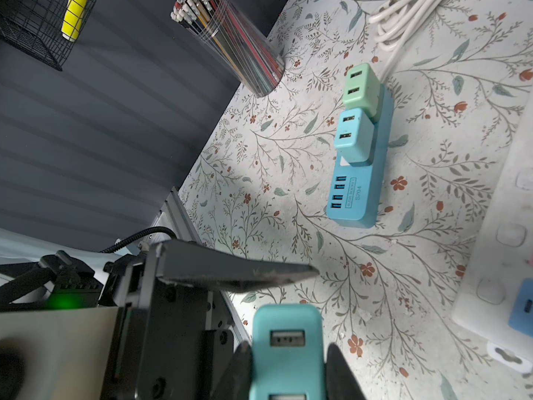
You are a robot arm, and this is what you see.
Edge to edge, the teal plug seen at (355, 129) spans 3.9 cm.
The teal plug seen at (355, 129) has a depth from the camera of 24.3 cm.
